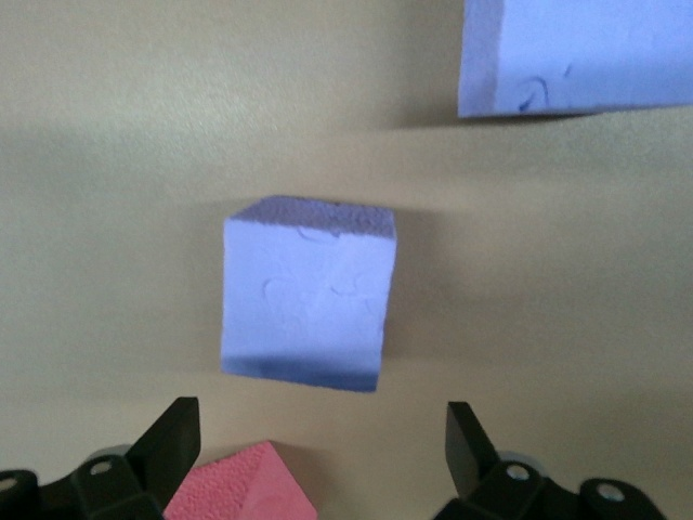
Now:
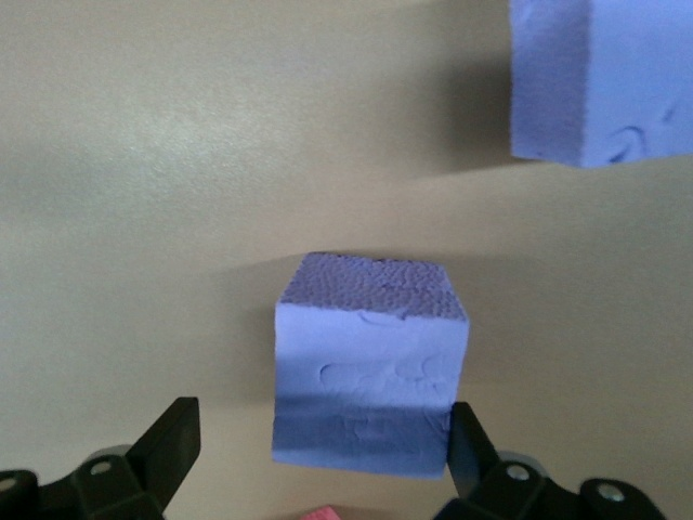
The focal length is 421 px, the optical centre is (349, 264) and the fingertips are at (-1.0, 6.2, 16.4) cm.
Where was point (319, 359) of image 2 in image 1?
[263, 273]
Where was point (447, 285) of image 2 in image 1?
[389, 221]
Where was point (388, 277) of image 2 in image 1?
[336, 212]
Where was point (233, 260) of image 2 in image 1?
[201, 200]
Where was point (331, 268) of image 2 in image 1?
[286, 204]
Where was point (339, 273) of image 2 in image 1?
[292, 207]
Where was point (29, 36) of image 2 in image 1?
out of view
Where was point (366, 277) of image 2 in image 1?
[316, 211]
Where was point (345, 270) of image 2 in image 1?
[299, 206]
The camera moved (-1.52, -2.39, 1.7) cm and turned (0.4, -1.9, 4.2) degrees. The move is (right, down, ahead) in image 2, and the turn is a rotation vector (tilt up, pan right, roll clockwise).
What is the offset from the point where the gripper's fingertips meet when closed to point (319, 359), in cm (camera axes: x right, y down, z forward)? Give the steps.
In image 1: (263, 273)
Lens distortion: small
With the camera's turn undone = (263, 273) rotated by (-0.4, 1.9, -4.2) degrees = (278, 282)
Parallax in y = 282 − 359 = -77 px
Pixels from centre = 282 − 264 = 18 px
Depth = (focal length × move down − pixels from centre × move ahead) ÷ parallax = (421 × (-2.39) − 18 × 1.7) ÷ (-77) = (-1006.19 − 30.6) ÷ (-77) = -1036.79 ÷ (-77) = 13.5 cm
Right of the camera = (x − centre x) × depth ÷ focal length = (319 − 349) × 13.5 ÷ 421 = -1.0 cm
Down from the camera = (y − centre y) × depth ÷ focal length = (359 − 264) × 13.5 ÷ 421 = 3.0 cm
From the fingertips = (right, down, depth) − fingertips = (-1.0, 3.0, 13.5) − (-1.0, 6.2, 16.4) = (0.0, -3.2, -2.9) cm
Would closing now pinch that exact spot? no
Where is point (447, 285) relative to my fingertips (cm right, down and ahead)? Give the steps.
In image 1: (389, 221)
Lens distortion: small
With the camera's turn undone = (389, 221) rotated by (-0.4, 1.9, -4.2) degrees = (400, 220)
Parallax in y = 220 − 285 = -65 px
Pixels from centre = 220 − 264 = -44 px
Depth = (focal length × move down − pixels from centre × move ahead) ÷ parallax = (421 × (-2.39) − (-44) × 1.7) ÷ (-65) = (-1006.19 − (-74.8)) ÷ (-65) = -931.39 ÷ (-65) = 14.3 cm
Right of the camera = (x − centre x) × depth ÷ focal length = (447 − 349) × 14.3 ÷ 421 = 3.3 cm
Down from the camera = (y − centre y) × depth ÷ focal length = (285 − 264) × 14.3 ÷ 421 = 0.7 cm
From the fingertips = (right, down, depth) − fingertips = (3.3, 0.7, 14.3) − (-1.0, 6.2, 16.4) = (4.3, -5.5, -2.1) cm
Would closing now pinch that exact spot? no
